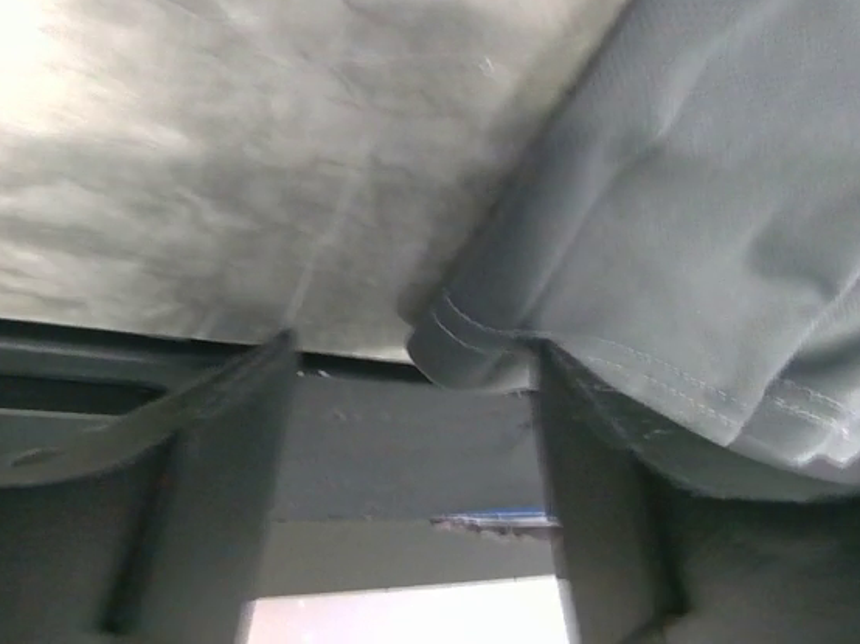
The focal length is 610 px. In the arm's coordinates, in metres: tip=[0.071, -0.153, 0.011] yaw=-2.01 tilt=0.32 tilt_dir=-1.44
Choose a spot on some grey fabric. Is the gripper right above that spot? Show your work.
Grey fabric: at (713, 228)
Where the gripper would land: (407, 330)
Gap right in the image: about 0.080 m
Gap up in the image: about 0.019 m
Image right, in the arm's axes = (cos(yaw), sin(yaw)) = (cos(-2.01), sin(-2.01)) = (-0.425, -0.905)
Image up, in the arm's axes = (-sin(yaw), cos(yaw)) = (0.905, -0.425)
Move = gap right * image right + gap up * image up = 0.080 * (-0.425, -0.905) + 0.019 * (0.905, -0.425) = (-0.017, -0.080) m
Target = tip + move = (0.071, -0.153) + (-0.017, -0.080) = (0.054, -0.233) m
Length of the move = sqrt((-0.017)^2 + (-0.080)^2) = 0.082 m
Lined up (within 0.02 m)? 0.082 >= 0.02, so no
